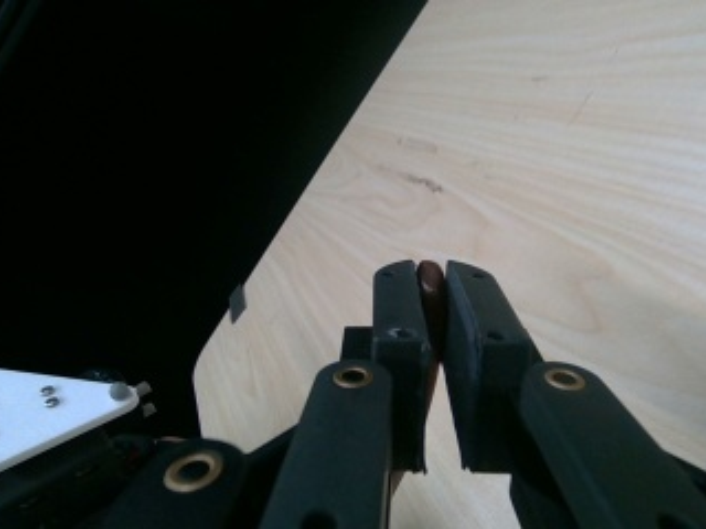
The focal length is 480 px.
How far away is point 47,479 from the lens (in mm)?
186

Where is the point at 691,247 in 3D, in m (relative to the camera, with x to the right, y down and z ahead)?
(0.118, -0.006, 0.159)

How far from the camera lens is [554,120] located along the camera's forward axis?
24.2 cm

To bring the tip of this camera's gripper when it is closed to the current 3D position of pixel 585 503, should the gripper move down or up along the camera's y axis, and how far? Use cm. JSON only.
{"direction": "down", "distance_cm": 1.6}

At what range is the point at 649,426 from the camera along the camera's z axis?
144 millimetres

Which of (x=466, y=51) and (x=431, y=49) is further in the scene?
(x=431, y=49)

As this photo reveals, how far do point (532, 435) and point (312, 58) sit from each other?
1.06m

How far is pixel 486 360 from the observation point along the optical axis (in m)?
0.07

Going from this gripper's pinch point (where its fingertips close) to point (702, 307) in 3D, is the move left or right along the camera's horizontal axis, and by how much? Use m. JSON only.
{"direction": "right", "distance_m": 0.098}

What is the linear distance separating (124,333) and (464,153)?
0.98m

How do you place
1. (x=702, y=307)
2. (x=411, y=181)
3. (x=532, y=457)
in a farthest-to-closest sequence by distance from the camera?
(x=411, y=181) → (x=702, y=307) → (x=532, y=457)

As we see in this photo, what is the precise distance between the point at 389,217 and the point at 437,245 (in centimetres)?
6.5

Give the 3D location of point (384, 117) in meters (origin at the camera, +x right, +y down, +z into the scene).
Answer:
(0.028, -0.125, 0.407)

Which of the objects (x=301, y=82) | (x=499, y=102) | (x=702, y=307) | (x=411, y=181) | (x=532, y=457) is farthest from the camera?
(x=301, y=82)

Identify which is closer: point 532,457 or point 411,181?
point 532,457

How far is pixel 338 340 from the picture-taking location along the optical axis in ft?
1.00

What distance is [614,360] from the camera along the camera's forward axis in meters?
0.16

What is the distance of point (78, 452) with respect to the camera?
0.634 ft

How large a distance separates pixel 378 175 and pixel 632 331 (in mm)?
238

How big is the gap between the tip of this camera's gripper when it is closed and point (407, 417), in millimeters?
39

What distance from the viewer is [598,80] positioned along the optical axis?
0.23 meters

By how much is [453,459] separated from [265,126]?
94.8 cm

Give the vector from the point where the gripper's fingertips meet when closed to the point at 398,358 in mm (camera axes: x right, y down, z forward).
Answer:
(-8, 6, -35)

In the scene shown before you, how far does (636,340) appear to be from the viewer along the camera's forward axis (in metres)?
0.16

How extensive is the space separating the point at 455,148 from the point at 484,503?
0.677ft

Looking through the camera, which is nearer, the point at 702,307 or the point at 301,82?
the point at 702,307

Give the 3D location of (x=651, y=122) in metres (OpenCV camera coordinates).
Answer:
(0.127, -0.060, 0.195)
